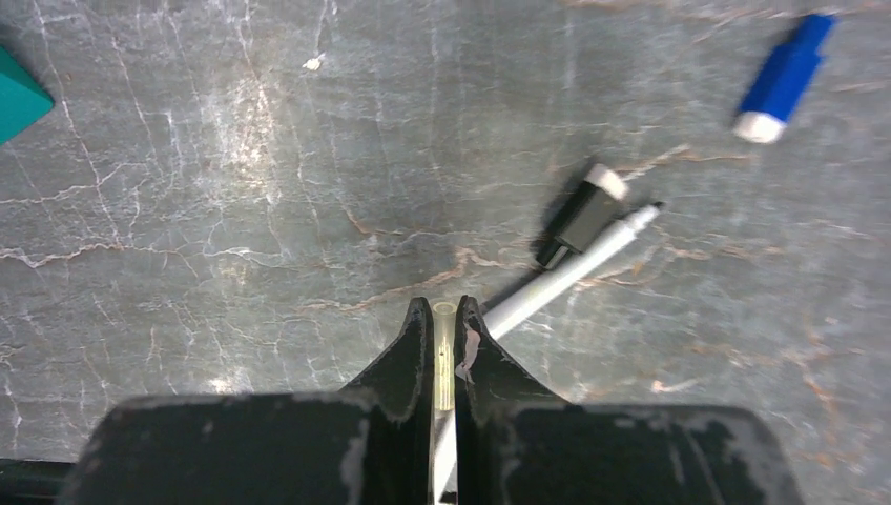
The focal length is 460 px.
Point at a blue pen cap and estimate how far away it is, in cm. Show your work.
Position in the image: (781, 84)
Endpoints: (764, 64), (806, 87)
Span in the image = √((806 - 764)² + (87 - 64)²) = 48 px
Physical span ≈ 1.5 cm
Distance = focal length · physical span / span in the image = 460 · 1.5 / 48 = 14.4 cm
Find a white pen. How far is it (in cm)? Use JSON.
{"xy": [555, 281], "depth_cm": 16.6}
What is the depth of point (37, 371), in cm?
15.3
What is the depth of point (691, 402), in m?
0.210
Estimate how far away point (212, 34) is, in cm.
12.7
